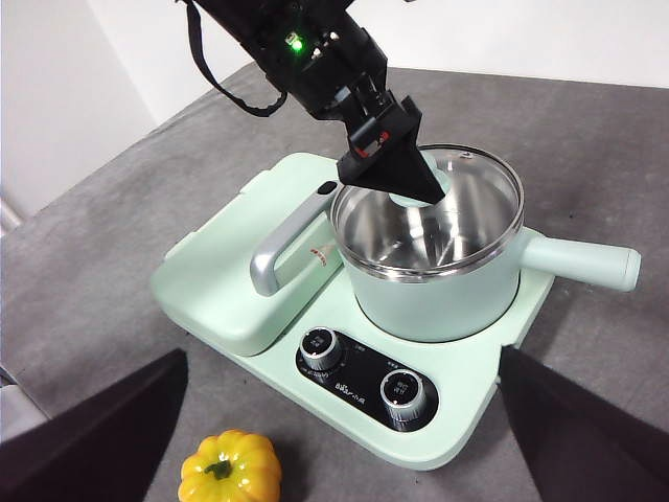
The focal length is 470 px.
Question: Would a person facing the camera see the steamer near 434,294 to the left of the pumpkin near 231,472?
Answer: yes

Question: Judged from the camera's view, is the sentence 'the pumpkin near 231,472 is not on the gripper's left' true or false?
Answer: false

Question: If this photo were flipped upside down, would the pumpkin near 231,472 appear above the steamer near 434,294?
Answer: yes

